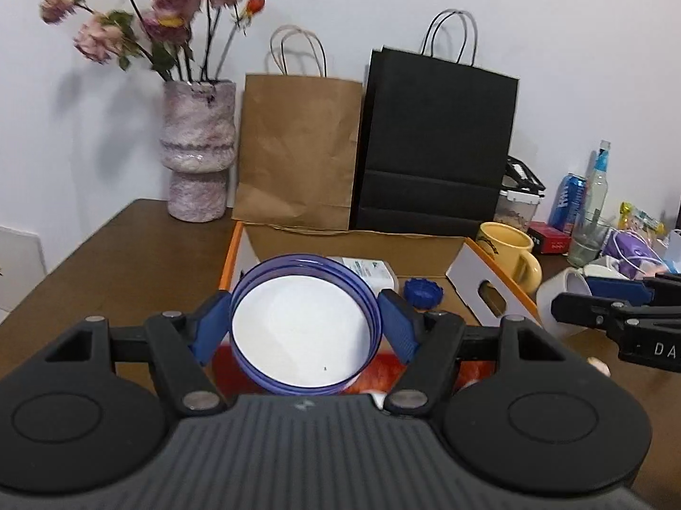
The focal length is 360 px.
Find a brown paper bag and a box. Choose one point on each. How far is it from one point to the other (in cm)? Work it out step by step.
Brown paper bag: pixel (298, 138), depth ≈ 59.1 cm
Box: pixel (480, 292), depth ≈ 42.3 cm
Gap in the image plane ≈ 33.6 cm
Depth gap = 59.1 − 42.3 = 16.8 cm
Distance = √(gap in the image plane² + depth gap²) = √(33.6² + 16.8²) = 37.6 cm
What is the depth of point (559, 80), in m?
0.589
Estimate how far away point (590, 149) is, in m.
0.640
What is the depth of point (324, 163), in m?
0.592
